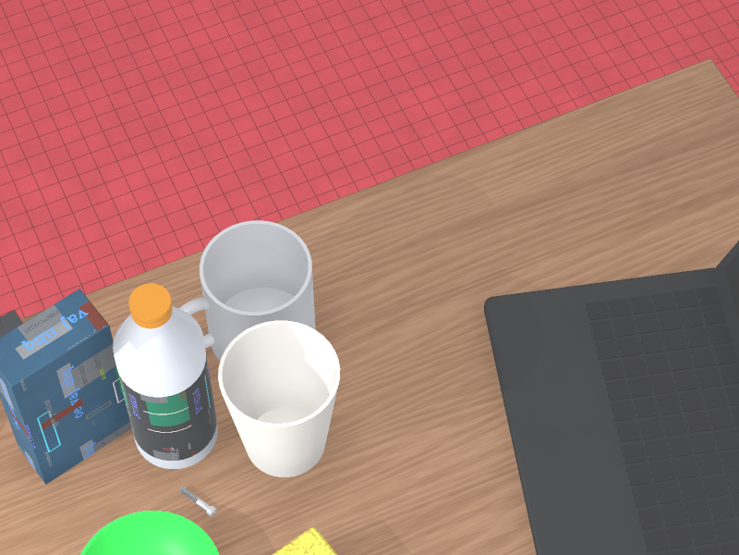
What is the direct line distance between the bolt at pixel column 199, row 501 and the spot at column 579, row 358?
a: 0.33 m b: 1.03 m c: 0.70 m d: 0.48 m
a

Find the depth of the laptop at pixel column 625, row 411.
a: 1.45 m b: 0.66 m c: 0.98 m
a

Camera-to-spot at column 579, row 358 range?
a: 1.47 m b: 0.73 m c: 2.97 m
a

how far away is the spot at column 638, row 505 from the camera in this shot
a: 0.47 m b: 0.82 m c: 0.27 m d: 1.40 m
d

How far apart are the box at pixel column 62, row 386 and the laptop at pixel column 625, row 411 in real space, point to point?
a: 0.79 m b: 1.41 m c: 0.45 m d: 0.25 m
c

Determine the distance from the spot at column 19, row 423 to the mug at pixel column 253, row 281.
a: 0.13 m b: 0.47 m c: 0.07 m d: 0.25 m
d

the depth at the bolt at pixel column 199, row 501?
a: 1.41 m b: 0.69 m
a

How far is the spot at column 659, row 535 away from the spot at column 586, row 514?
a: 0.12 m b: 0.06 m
b

